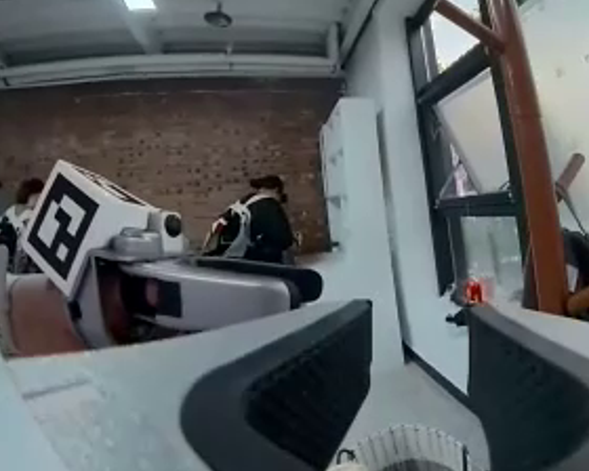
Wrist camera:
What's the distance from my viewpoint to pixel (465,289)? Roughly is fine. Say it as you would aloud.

One hundred ninety-four centimetres

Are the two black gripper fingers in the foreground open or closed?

The two black gripper fingers are open, with a gap between them.

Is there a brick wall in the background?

Yes, there is a brick wall in the background.

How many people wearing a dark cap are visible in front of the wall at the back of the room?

There is one person wearing a dark cap in front of the wall.

